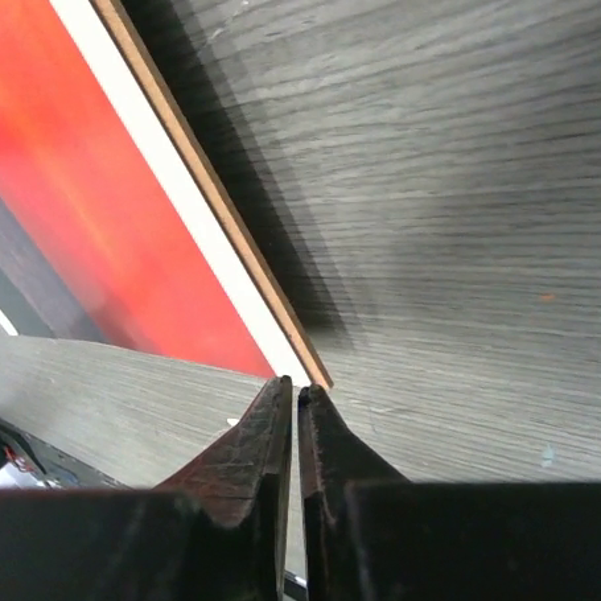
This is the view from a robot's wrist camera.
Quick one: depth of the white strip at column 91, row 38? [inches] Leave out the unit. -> 5.4
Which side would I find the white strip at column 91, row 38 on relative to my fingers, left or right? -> left
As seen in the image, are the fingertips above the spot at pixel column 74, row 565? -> yes
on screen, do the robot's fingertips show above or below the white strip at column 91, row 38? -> below
